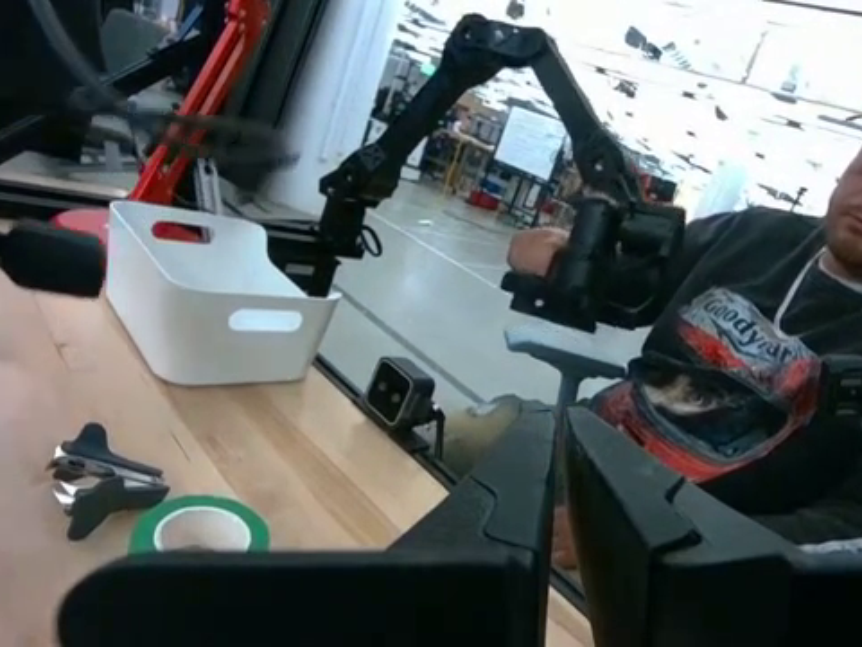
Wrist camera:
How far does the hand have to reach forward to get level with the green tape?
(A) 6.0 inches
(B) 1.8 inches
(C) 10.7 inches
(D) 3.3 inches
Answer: A
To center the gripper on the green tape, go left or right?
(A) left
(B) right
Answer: A
